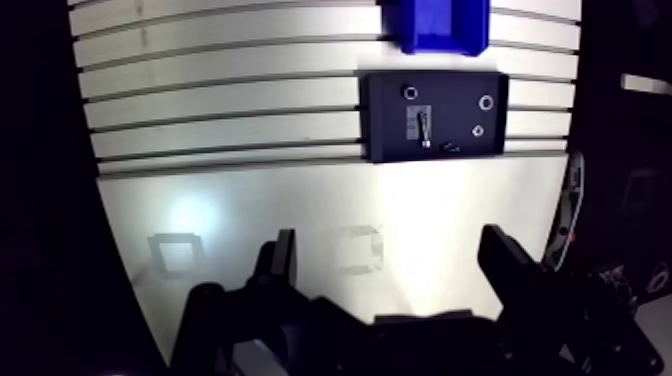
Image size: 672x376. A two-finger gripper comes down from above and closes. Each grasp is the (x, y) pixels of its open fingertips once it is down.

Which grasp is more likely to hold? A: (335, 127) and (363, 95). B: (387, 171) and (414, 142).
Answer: B

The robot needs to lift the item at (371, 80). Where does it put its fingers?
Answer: [[436, 167], [437, 146]]

